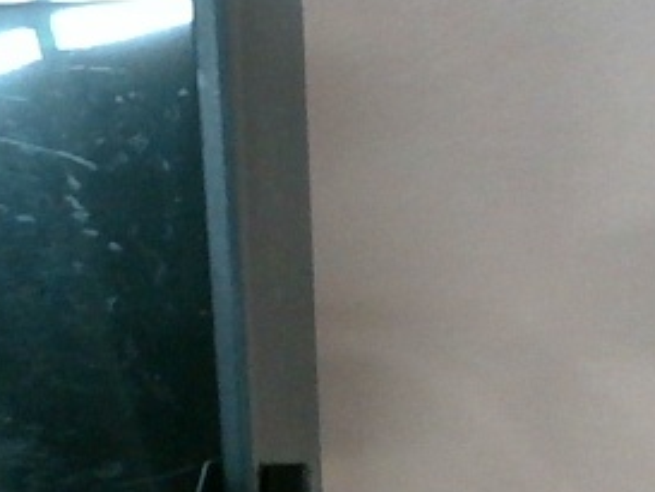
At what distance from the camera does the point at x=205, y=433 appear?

217 millimetres.

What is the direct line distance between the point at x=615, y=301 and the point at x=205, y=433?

114 millimetres.

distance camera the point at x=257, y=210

132 millimetres.

